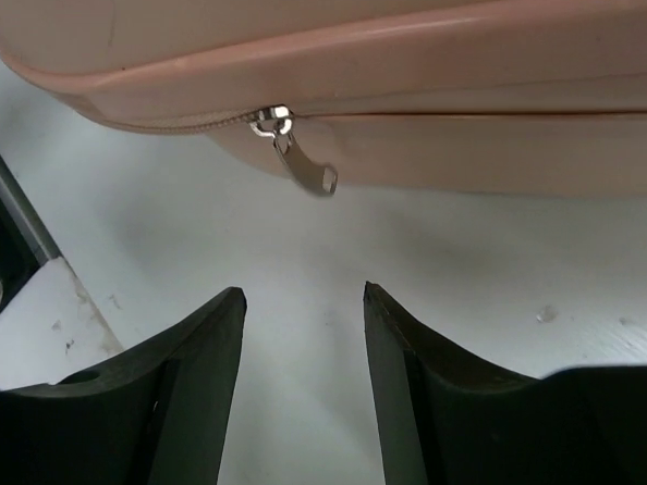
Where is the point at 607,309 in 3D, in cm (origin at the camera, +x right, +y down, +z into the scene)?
(11.1, 2.6, 16.8)

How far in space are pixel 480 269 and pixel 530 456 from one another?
159 millimetres

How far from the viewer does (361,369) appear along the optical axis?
195mm

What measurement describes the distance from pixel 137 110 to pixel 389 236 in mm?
132

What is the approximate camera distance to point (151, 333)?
0.798ft

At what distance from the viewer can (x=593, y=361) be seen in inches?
6.48

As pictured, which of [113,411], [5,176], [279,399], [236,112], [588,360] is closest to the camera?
[113,411]

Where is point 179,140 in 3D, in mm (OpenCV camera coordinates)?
(-97, -69, 287)

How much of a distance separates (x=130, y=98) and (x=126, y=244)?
0.187 m

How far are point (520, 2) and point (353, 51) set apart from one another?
1.17 inches

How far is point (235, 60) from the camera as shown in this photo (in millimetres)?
90

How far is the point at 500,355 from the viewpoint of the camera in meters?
0.177

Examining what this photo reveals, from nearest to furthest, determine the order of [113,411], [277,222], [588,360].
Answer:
[113,411] → [588,360] → [277,222]

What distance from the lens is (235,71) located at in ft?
0.304

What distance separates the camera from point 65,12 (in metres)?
0.093

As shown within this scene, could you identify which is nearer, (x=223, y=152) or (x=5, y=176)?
(x=223, y=152)

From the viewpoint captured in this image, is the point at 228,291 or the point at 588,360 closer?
the point at 228,291

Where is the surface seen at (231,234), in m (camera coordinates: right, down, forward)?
(-0.053, -0.005, 0.246)

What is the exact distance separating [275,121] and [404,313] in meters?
0.060

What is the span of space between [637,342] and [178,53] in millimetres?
183

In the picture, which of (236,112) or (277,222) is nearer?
(236,112)

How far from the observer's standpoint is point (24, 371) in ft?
0.873

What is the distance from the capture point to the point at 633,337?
162 millimetres
